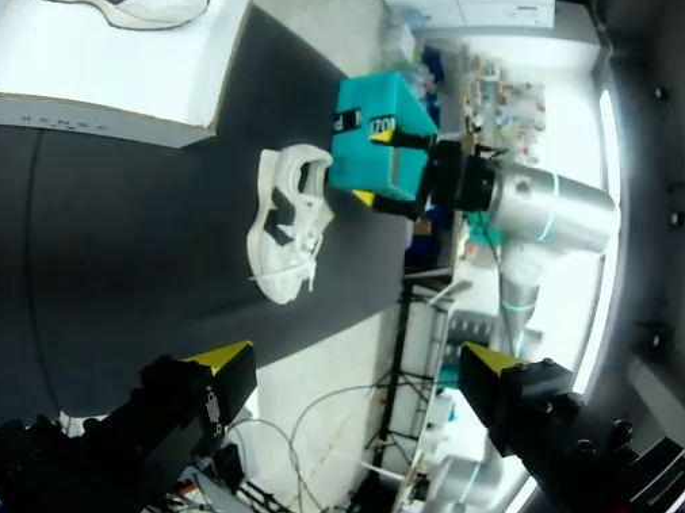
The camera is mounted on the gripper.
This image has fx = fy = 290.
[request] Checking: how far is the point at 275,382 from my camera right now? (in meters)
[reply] 1.706 m
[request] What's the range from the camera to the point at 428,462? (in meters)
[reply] 3.257 m
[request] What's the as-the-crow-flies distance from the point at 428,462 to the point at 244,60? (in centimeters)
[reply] 463.8 cm
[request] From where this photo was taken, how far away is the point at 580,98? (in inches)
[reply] 85.8 in
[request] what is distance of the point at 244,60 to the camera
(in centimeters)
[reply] 38.9 cm
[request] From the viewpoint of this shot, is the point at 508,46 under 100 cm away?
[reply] no
